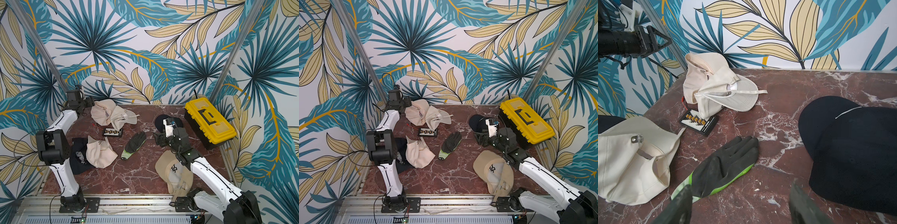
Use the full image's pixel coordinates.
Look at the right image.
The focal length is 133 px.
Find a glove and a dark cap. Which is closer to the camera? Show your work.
Glove: pixel (723, 164), depth ≈ 33.6 cm
Dark cap: pixel (869, 158), depth ≈ 17.6 cm
Compare the depths: 17.6 < 33.6
Closer: dark cap
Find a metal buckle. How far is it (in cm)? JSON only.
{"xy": [636, 138], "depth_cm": 35.2}
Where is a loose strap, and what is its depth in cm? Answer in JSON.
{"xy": [748, 92], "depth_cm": 46.2}
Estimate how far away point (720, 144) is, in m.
0.39
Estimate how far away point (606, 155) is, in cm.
31.3
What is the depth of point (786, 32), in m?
0.44
